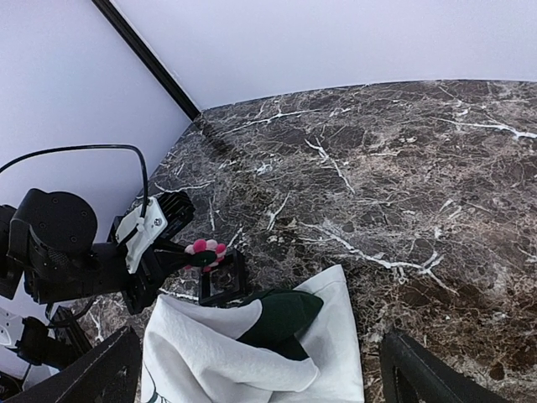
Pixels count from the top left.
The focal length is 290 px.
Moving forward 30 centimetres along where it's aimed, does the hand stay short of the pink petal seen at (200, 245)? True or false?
False

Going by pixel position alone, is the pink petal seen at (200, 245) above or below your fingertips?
Above

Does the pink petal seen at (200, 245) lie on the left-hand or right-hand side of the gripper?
left

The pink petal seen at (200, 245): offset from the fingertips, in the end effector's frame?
8.0 centimetres to the left, 12.1 centimetres down, 24.2 centimetres forward

